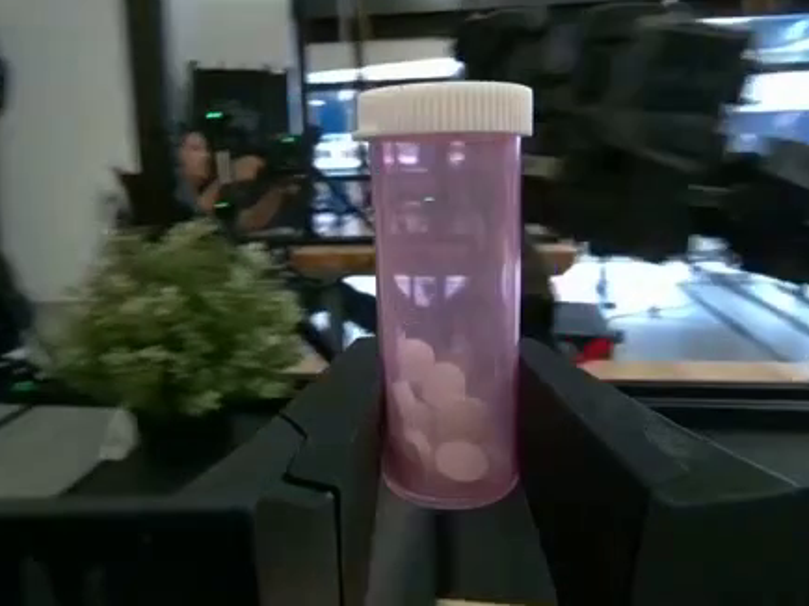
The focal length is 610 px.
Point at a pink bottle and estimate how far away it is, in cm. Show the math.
Location: (445, 131)
Opposite edges: (444, 82), (444, 508)
Apparent size = 508 - 82 = 426 px
Real size: about 6.1 cm
Distance from the camera = focal length * real size / apparent size = 610 * 6.1 / 426 = 8.7 cm
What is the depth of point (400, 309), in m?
0.088
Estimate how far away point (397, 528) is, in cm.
44.6
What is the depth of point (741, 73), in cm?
28.1
